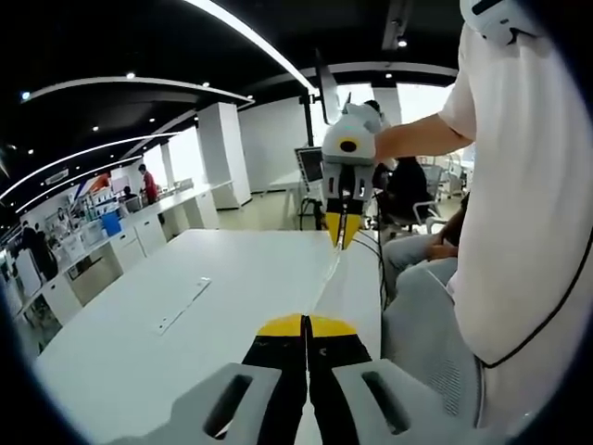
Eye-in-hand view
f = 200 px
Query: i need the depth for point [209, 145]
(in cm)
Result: 399.1 centimeters
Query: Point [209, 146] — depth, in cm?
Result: 399.8 centimeters
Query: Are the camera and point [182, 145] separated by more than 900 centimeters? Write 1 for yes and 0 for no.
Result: 0
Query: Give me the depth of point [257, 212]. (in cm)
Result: 390.3 centimeters
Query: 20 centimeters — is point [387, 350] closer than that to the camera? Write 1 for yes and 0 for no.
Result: 0
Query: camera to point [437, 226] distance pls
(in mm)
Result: 1100 millimeters
